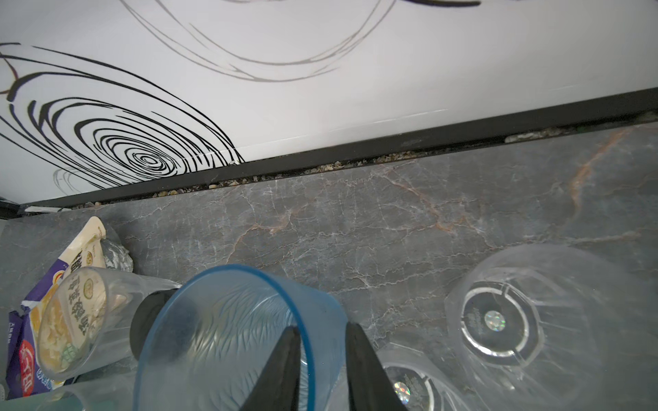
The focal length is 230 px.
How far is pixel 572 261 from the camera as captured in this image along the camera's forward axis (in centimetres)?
17.6

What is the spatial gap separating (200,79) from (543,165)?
0.32 metres

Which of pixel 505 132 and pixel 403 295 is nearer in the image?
pixel 403 295

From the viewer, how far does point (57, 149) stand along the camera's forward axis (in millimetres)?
331

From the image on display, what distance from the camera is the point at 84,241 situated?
321 mm

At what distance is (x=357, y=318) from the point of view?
8.28 inches

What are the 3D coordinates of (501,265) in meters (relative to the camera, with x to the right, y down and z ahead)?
(0.147, 0.047, 0.188)

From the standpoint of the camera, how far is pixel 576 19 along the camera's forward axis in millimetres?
159

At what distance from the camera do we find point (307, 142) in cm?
29.1

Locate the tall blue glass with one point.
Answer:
[220,338]

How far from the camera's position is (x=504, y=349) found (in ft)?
0.57

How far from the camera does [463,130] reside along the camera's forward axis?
242 mm

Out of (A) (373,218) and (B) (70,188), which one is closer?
(A) (373,218)

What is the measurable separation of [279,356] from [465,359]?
0.18 m

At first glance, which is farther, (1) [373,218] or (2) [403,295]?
(1) [373,218]

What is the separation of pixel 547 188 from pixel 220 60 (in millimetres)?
297

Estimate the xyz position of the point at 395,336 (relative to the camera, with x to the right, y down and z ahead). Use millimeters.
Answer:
(63, 106, 197)

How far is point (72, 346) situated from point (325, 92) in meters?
0.41
